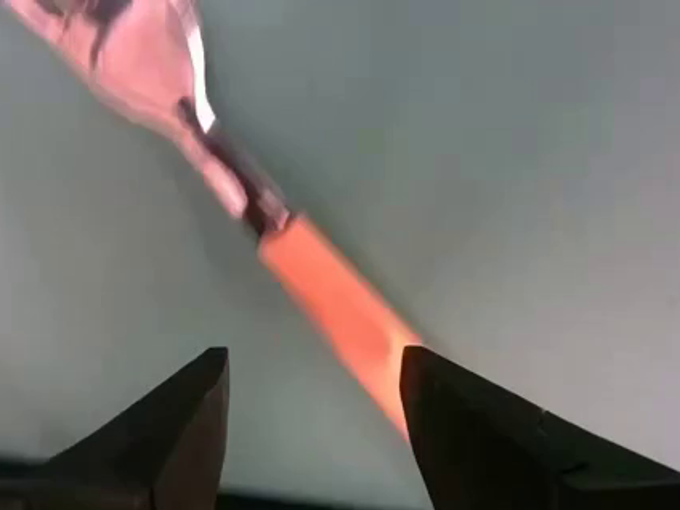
1. What's the distance between the gripper's fingertips and the light orange handle at <339, 313>? (in centimetres)
2 centimeters.
